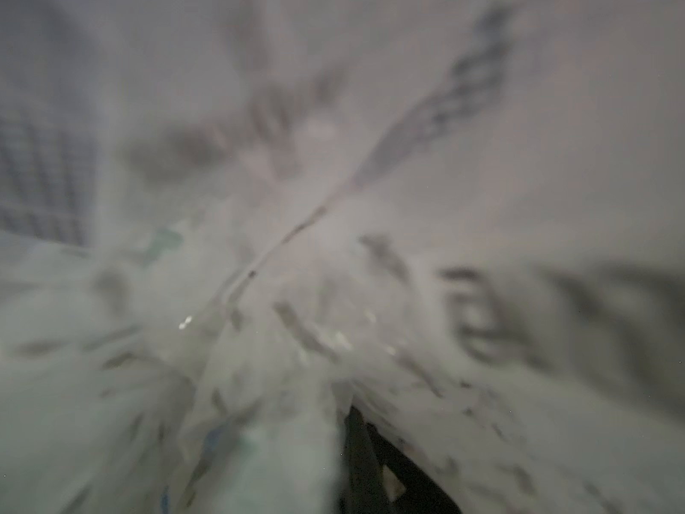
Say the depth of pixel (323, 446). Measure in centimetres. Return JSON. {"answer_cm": 7.4}
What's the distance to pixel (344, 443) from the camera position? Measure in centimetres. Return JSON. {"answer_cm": 9.4}
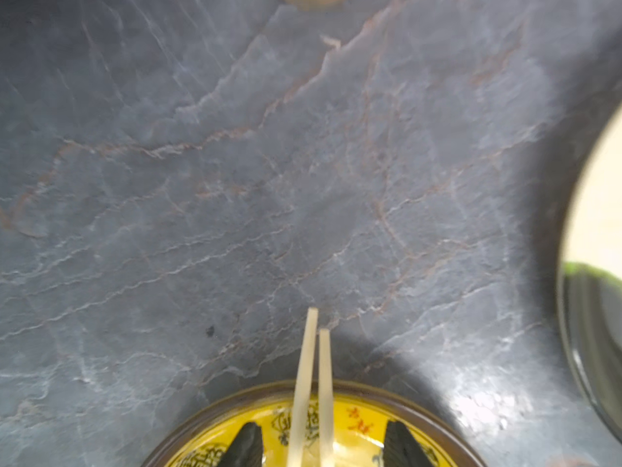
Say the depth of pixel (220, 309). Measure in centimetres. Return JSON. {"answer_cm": 12.6}
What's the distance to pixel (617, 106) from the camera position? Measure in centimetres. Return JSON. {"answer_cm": 11.6}
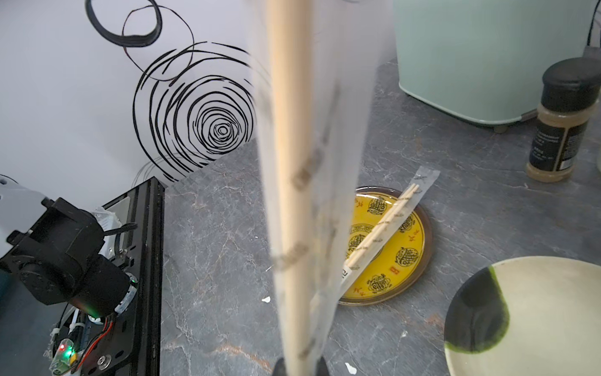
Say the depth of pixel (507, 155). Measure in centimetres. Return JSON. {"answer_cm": 34.2}
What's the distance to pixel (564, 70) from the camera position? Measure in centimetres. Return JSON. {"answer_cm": 24.6}
